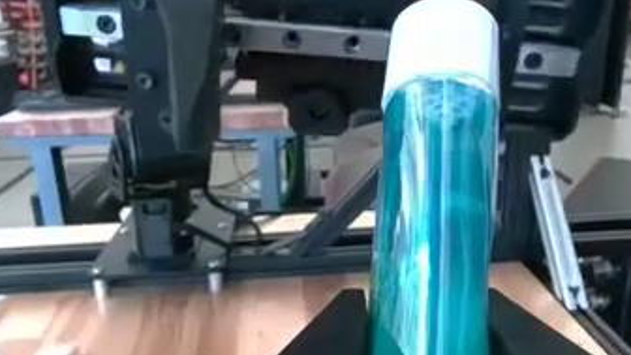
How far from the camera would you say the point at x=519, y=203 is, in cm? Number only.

58.9

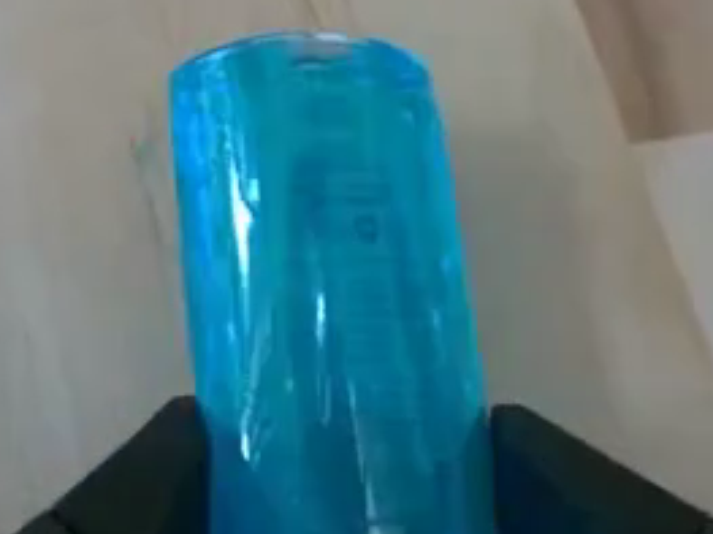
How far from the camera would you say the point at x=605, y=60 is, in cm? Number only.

13.6

